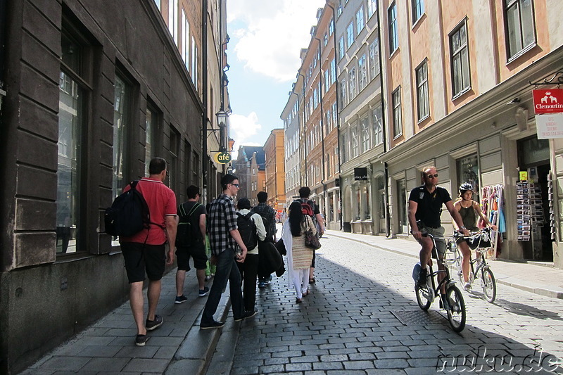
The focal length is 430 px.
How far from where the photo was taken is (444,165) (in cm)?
1492

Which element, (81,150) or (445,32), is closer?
(81,150)

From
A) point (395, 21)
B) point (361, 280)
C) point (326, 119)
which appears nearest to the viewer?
point (361, 280)

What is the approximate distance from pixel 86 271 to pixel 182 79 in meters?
8.27

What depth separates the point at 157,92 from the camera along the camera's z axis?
29.6 feet

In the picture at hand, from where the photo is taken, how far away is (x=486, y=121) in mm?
11984

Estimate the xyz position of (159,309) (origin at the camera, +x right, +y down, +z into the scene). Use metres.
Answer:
(-1.68, 1.68, 5.84)

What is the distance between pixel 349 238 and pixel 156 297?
19185 mm

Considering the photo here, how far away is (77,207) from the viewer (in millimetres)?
5324

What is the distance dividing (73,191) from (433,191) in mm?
4560

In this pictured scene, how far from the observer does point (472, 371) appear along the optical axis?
359cm

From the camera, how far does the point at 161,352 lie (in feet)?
13.0

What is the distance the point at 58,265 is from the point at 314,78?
38860 millimetres

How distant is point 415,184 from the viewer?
693 inches

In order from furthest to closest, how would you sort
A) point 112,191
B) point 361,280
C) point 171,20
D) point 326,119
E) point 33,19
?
point 326,119 > point 171,20 > point 361,280 > point 112,191 > point 33,19

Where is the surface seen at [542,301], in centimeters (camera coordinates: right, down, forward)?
(392, 172, 640)

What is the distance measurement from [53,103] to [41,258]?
4.93ft

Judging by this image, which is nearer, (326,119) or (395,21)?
(395,21)

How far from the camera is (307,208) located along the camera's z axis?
7.09 m

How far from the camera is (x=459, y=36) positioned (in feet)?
45.6

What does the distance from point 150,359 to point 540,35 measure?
410 inches

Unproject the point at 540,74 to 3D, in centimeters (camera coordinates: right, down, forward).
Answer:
(574, -252, 945)
